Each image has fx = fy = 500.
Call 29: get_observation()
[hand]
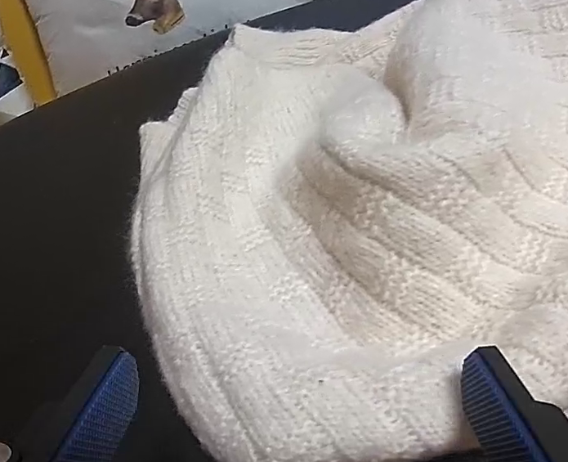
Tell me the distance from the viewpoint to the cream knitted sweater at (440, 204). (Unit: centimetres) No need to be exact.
16 centimeters
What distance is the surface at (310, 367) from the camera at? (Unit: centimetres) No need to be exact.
15 centimeters
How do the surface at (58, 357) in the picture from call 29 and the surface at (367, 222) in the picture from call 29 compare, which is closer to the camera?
the surface at (367, 222) in the picture from call 29
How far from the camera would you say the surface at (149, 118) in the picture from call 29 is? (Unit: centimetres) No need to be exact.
41 centimeters
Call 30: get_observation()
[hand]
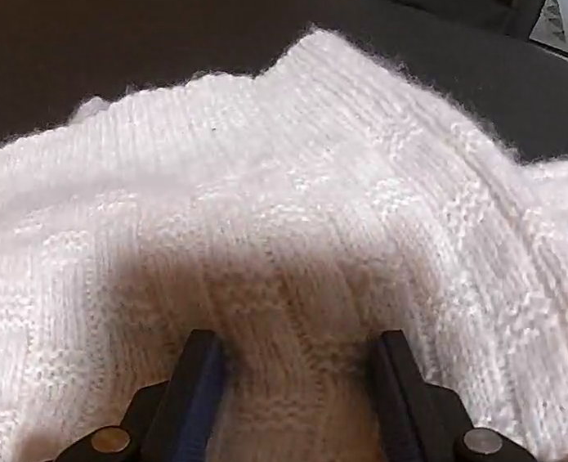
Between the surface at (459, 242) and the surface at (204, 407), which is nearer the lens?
the surface at (204, 407)
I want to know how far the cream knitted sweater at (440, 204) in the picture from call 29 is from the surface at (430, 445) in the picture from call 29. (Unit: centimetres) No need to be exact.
8 centimeters
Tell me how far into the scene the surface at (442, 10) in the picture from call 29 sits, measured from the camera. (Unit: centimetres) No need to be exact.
25 centimeters
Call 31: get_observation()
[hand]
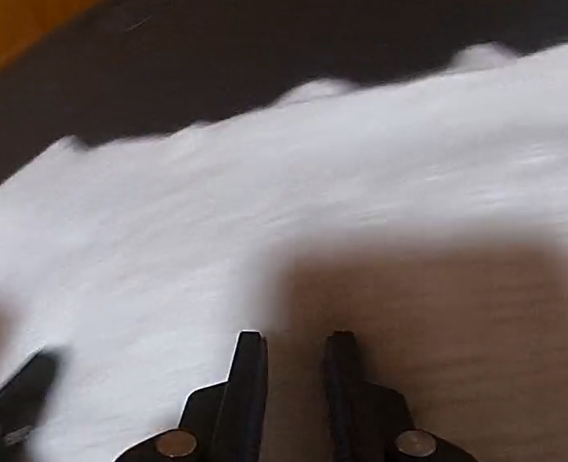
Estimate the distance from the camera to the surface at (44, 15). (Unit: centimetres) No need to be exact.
72 centimeters
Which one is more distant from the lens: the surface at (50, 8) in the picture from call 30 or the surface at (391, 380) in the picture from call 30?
the surface at (50, 8) in the picture from call 30
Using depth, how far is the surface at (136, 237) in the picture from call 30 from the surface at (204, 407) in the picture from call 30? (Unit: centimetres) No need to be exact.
7 centimeters
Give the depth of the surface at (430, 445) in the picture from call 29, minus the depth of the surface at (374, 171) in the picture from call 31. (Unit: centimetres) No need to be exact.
-5 centimeters
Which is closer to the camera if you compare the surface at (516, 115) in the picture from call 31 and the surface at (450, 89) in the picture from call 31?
the surface at (516, 115) in the picture from call 31
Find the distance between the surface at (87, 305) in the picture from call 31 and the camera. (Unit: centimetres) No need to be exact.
18 centimeters
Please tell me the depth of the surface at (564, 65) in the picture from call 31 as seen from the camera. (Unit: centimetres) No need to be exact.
18 centimeters
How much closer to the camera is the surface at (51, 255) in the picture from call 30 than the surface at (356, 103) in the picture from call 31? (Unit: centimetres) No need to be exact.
8 centimeters
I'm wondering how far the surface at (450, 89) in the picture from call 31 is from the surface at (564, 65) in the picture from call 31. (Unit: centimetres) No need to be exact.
5 centimeters
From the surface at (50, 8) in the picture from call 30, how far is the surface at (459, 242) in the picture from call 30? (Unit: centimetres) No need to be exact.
49 centimeters
